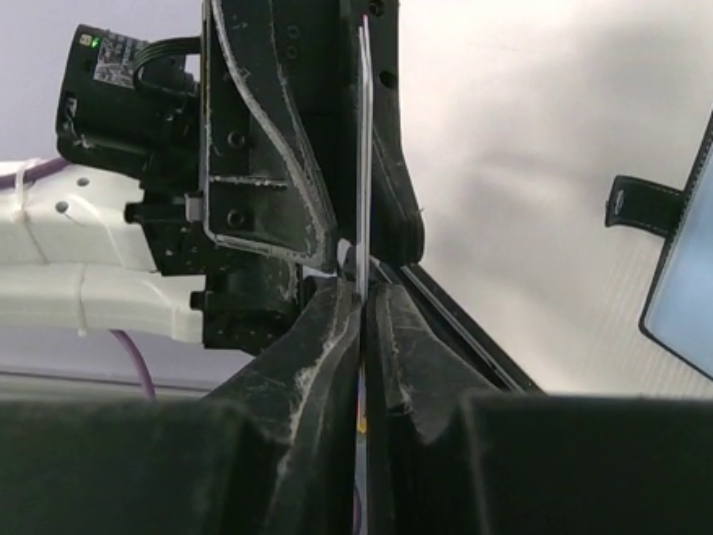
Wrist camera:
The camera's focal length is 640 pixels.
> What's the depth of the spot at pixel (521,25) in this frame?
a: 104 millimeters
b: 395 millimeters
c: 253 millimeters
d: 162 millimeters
b
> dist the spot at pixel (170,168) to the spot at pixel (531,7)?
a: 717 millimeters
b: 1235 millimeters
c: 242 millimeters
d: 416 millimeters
c
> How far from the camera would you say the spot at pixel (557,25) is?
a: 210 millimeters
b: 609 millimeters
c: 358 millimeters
c
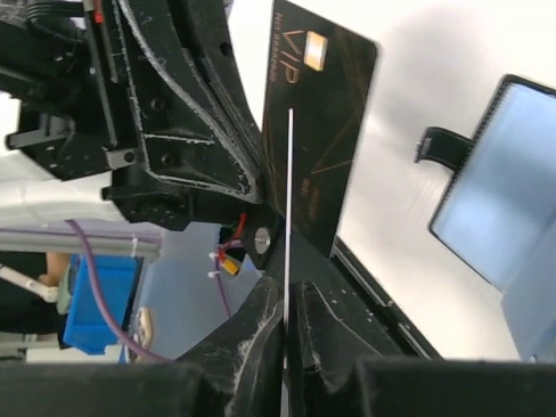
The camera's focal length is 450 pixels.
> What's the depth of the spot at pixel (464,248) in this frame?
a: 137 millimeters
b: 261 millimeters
b
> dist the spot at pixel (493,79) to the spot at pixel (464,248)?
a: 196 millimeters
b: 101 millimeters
b
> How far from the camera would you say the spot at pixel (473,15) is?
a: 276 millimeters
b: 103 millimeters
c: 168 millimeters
a
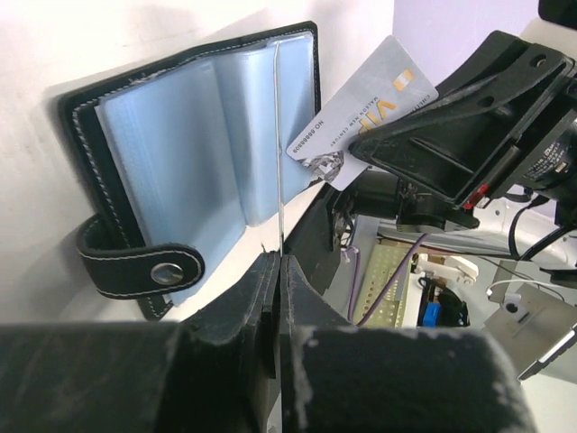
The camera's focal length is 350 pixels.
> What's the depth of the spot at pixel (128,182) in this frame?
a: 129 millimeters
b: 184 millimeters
a
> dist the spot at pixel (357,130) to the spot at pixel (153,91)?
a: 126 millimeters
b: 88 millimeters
a
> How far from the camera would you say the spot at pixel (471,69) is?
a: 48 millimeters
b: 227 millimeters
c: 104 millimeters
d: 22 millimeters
b
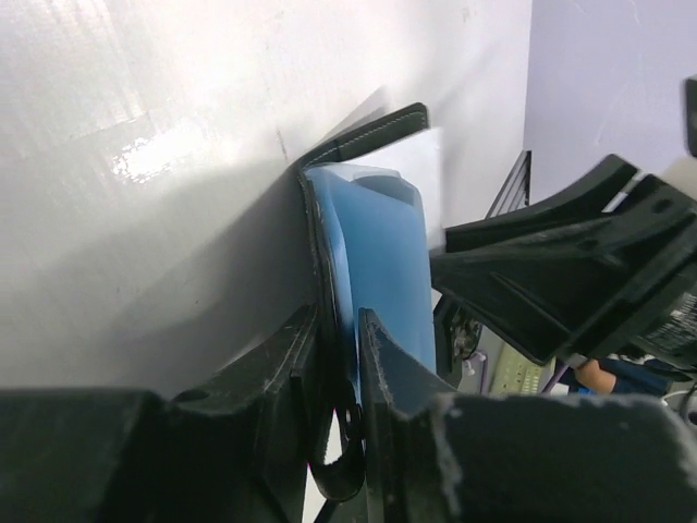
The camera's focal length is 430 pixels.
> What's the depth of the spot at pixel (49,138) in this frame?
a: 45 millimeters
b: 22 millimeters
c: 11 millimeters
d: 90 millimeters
d
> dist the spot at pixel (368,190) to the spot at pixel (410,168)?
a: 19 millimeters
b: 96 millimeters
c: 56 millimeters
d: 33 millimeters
c
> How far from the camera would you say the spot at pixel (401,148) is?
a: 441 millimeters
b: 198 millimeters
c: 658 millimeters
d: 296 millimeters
b
